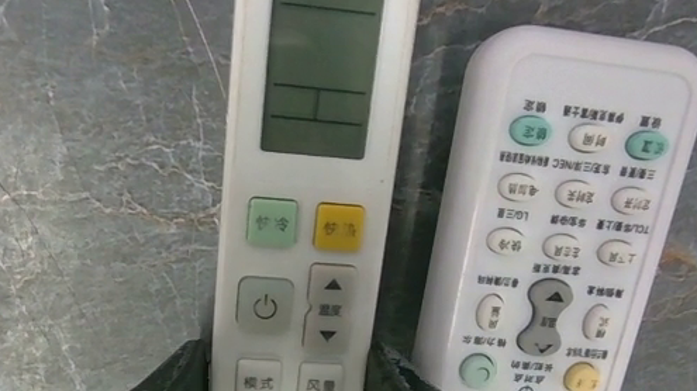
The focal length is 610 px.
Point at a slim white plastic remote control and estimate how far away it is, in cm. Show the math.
Pixel: (579, 116)
Edge pixels: (443, 200), (656, 263)
Apparent size = √((656 − 443)² + (263 − 200)²) = 222 px
True size ≈ 4.9 cm
Distance from the camera = focal length × true size / apparent size = 610 × 4.9 / 222 = 13.5 cm
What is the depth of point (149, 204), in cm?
14.3
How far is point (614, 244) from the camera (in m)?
0.130
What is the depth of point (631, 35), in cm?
13.9
